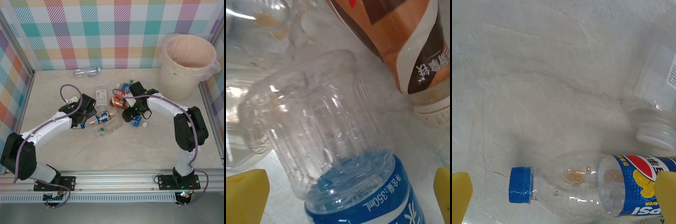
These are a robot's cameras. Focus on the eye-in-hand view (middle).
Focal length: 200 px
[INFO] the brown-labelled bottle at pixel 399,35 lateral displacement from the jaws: Right: 2.4 centimeters
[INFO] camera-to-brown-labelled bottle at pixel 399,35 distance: 9.7 centimeters
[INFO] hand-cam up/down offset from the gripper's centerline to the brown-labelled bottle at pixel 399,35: Up: 6.1 centimeters
